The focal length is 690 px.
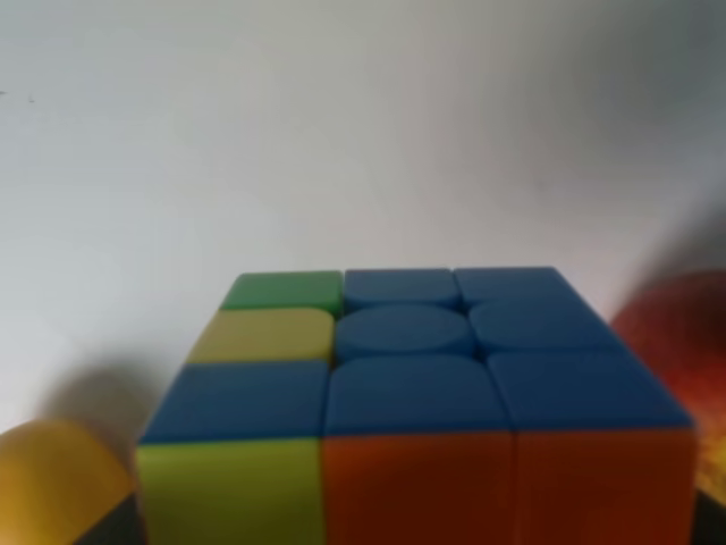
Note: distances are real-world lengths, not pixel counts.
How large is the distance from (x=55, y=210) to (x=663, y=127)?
18.6 cm

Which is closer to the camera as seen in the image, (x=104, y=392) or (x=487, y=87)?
(x=487, y=87)

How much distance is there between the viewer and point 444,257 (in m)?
0.22

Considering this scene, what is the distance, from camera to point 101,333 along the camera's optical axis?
22.7 centimetres

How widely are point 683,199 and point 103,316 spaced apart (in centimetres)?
18.6

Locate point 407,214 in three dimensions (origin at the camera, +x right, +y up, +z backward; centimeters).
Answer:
(1.4, 1.7, -21.6)

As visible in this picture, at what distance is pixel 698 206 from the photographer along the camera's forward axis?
8.43 inches

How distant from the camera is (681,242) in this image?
21.7 centimetres

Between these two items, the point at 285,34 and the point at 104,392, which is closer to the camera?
the point at 285,34

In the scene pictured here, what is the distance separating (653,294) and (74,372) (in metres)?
0.19

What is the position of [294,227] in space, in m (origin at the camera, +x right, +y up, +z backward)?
(-0.021, 0.013, -0.217)

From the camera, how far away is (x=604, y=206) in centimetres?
21.4

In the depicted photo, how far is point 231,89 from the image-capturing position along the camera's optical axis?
20.4 centimetres

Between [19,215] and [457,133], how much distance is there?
0.14m

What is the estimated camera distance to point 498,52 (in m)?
0.20

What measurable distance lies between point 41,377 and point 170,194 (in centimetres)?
7.7

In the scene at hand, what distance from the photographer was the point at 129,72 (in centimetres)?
20.3

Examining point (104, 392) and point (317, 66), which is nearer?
point (317, 66)

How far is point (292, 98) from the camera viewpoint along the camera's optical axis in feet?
0.67

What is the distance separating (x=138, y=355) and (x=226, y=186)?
6.5cm

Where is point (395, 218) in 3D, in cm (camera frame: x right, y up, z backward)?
(1.1, 1.6, -21.6)
